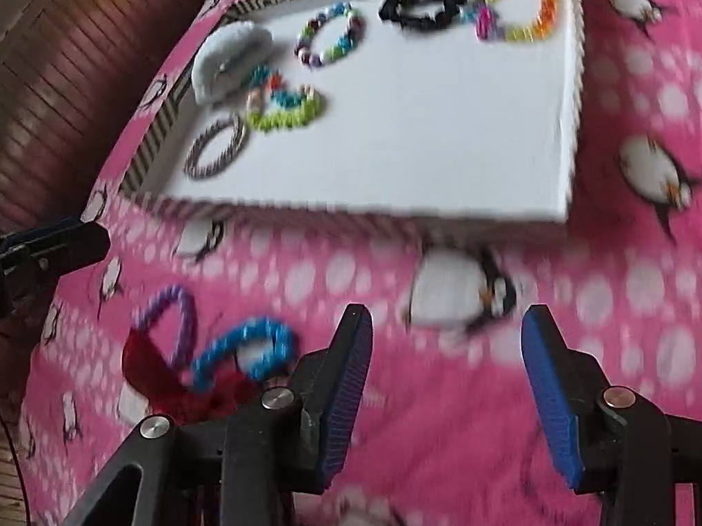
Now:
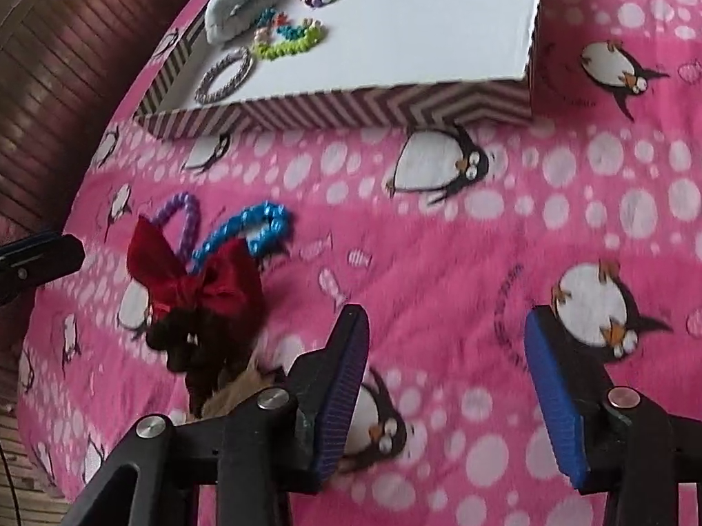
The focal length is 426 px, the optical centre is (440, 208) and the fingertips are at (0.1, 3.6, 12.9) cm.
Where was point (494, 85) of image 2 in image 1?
[528, 225]
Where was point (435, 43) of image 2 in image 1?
[452, 135]
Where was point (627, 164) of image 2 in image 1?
[667, 299]
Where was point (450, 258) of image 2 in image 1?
[473, 404]
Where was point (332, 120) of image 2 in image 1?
[336, 227]
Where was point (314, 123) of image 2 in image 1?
[316, 226]
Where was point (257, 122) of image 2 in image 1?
[252, 217]
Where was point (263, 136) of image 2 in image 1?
[259, 232]
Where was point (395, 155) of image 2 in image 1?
[410, 277]
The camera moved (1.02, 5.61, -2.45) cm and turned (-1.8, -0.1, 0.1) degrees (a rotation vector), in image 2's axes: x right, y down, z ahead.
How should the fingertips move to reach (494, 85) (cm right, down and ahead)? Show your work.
In image 1: (528, 225)
Lens distortion: small
Without the rotation = (528, 225) rotated by (1.8, 0.1, -0.1) degrees = (529, 211)
Parallax in y = 211 - 85 = 126 px
Pixels from centre = 211 - 208 = 3 px
Depth = (focal length * move down - pixels from centre * move ahead) / parallax = (426 * 5.61 - 3 * (-2.45)) / 126 = (2389.86 - (-7.35)) / 126 = 2397.21 / 126 = 19.0 cm
Right of the camera ~ 2.5 cm
Down from the camera ~ -5.7 cm
Offset = (right, down, depth) - fingertips = (2.5, -5.7, 19.0) - (0.1, 3.6, 12.9) = (2.4, -9.3, 6.1) cm
Is that point where the fingertips would close? no
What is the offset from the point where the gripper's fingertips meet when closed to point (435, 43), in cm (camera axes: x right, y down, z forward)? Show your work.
In image 1: (452, 135)
Lens distortion: too large to triangulate
Depth by eye ~ 26.4 cm
Right of the camera ~ -0.3 cm
Down from the camera ~ -10.8 cm
Offset = (right, down, depth) - fingertips = (-0.3, -10.8, 26.4) - (0.1, 3.6, 12.9) = (-0.4, -14.4, 13.5) cm
Is that point where the fingertips would close? no
